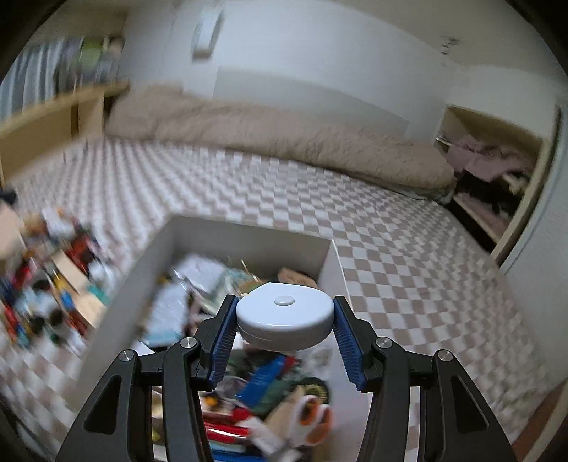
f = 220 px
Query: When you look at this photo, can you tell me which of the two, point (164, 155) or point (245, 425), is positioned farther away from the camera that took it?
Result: Looks like point (164, 155).
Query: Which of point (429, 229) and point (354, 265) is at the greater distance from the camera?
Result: It would be point (429, 229).
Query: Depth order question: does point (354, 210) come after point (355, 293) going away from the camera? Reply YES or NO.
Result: YES
